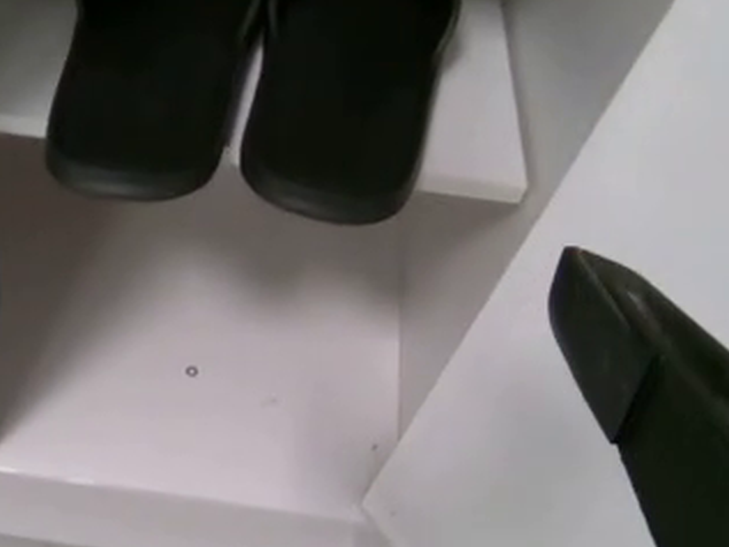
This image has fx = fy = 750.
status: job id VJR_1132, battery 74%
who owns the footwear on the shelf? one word Unknown
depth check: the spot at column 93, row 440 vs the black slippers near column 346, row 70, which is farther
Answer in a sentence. Between the black slippers near column 346, row 70 and the spot at column 93, row 440, the one that lies farther from the camera is the spot at column 93, row 440.
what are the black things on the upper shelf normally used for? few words Wearing on the feet
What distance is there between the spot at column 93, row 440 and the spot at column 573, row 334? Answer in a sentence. From the spot at column 93, row 440 to the spot at column 573, row 334 it is 15.0 inches.
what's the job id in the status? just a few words Job id is VJR_1132
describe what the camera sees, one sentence A pair of black slippers sits on a white shelf with their ends sticking out past its edge, with an empty white compartment below and a black gripper finger at the right.
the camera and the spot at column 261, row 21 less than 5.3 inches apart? No.
